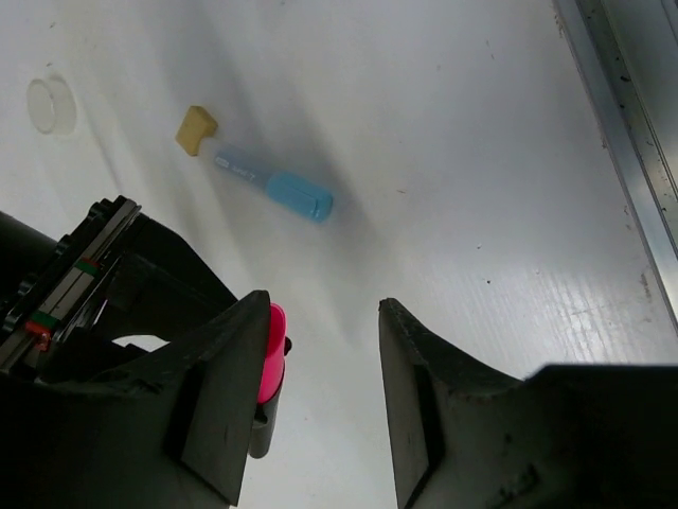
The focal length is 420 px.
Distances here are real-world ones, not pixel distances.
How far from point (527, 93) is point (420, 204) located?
83 millimetres

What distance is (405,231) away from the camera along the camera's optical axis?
0.875ft

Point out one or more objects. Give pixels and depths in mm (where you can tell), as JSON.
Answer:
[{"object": "light-blue marker", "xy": [278, 187], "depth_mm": 285}, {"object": "small tan block", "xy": [195, 128], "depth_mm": 316}, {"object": "pink cap", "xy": [273, 350], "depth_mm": 159}, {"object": "clear tape ring", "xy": [51, 105]}]

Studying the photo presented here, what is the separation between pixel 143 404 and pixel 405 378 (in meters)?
0.05

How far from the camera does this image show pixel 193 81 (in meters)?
0.32

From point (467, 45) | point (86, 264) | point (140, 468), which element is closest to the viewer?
point (140, 468)

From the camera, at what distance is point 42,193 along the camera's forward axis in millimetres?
467

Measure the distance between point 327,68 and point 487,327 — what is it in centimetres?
19.1

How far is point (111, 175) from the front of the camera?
398 mm

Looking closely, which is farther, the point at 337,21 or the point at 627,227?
the point at 337,21

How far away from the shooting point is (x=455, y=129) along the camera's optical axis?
23.7cm

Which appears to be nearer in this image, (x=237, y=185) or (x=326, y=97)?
(x=326, y=97)

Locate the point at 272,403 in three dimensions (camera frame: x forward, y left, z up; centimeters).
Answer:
(16.8, 2.7, -5.9)

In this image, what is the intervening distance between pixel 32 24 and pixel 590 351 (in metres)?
0.55

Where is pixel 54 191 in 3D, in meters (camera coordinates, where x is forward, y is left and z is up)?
(0.454, 0.314, 0.074)

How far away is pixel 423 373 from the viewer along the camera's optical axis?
0.08 m

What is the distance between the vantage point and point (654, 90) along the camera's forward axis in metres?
0.19

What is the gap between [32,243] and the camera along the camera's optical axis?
0.16m
